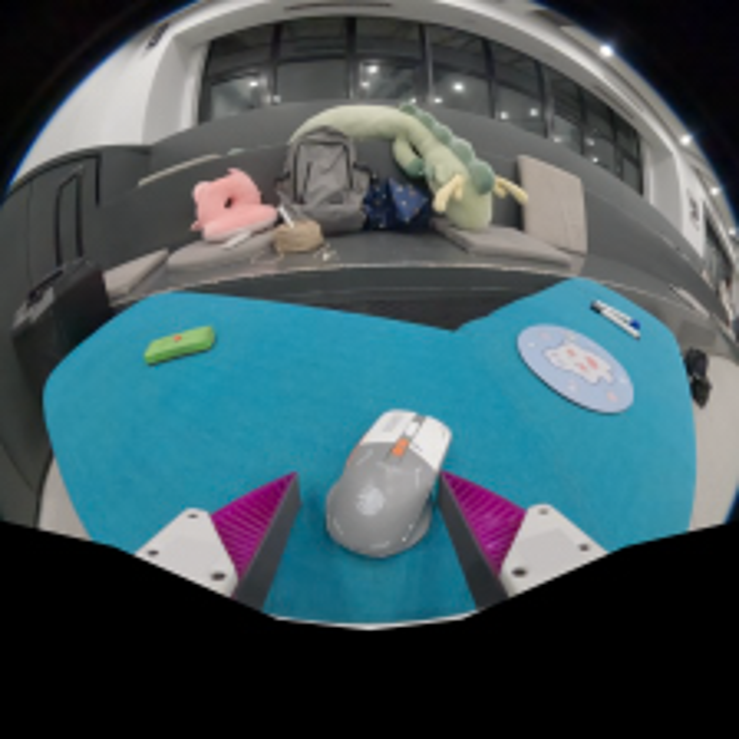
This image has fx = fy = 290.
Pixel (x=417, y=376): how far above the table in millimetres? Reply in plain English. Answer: Pixel (x=417, y=376) is 0 millimeters above the table.
